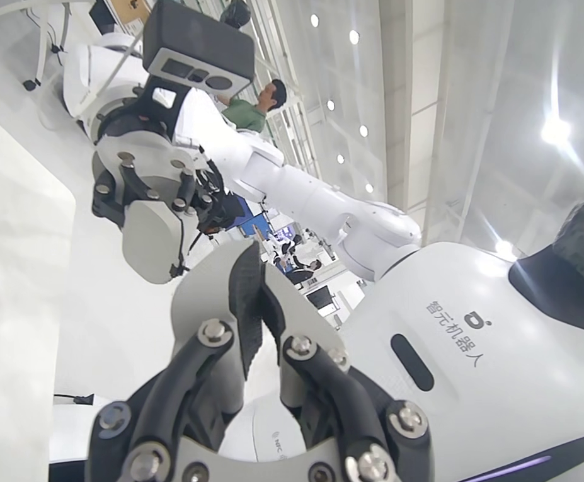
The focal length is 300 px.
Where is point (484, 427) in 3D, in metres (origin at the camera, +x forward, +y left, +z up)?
(0.286, -0.187, -0.180)

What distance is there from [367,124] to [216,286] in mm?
5992

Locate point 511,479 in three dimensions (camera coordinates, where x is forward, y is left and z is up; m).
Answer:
(0.295, -0.230, -0.246)

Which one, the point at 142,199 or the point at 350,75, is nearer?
the point at 142,199

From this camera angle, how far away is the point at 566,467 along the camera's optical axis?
0.927 ft

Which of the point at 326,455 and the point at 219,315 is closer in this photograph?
the point at 326,455

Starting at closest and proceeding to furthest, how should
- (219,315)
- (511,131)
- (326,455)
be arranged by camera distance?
(326,455), (219,315), (511,131)

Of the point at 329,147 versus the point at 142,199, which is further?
the point at 329,147

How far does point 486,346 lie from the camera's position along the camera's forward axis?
1.050 ft

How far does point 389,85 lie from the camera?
4979 millimetres

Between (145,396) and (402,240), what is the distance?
1.486ft

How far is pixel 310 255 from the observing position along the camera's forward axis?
5545 mm

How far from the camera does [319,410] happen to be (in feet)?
0.26

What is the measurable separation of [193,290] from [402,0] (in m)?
5.28

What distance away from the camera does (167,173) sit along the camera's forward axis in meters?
0.22

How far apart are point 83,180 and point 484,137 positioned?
4.52 metres

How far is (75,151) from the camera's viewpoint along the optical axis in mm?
1926

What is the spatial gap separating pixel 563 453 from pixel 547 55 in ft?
13.11

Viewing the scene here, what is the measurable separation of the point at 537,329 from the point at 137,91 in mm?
450

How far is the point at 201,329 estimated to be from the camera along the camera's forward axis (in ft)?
0.28

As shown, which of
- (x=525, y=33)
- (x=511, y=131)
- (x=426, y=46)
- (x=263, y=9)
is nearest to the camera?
(x=525, y=33)

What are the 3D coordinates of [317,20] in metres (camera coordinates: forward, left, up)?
(5.046, -0.405, 3.538)

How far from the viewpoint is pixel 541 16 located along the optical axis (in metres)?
2.86
